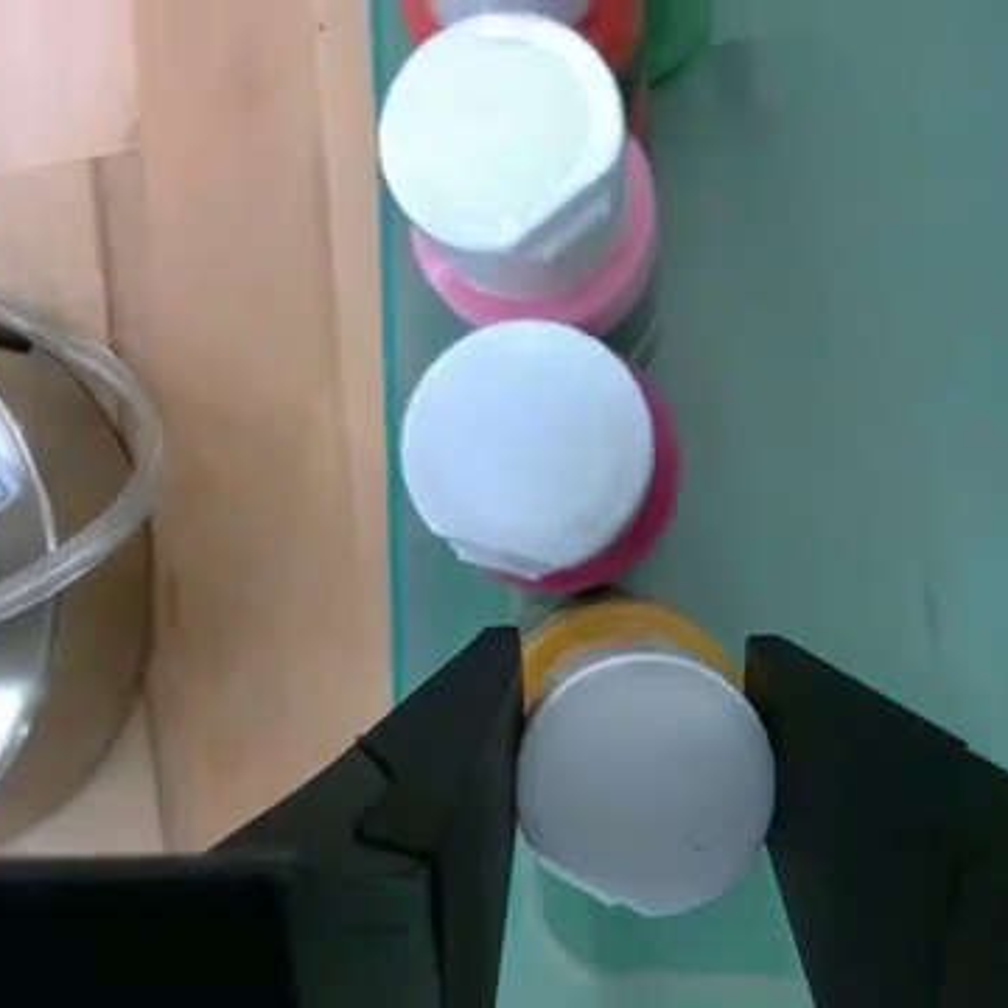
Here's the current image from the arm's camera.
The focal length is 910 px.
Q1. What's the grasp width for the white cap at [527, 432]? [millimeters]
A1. 26 mm

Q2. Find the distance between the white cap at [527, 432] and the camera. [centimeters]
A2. 9.4 cm

